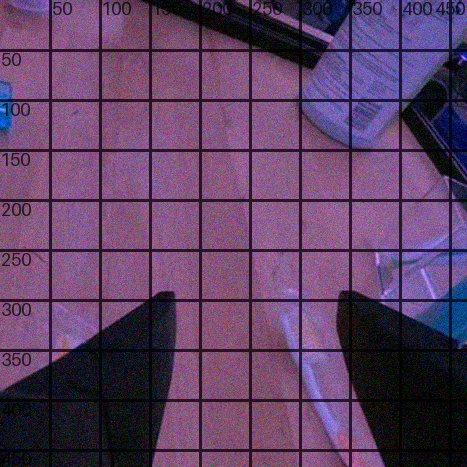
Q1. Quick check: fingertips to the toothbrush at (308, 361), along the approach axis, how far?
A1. 0.10 m

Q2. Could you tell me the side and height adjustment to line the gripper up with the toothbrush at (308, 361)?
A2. right 0.04 m, down 0.09 m

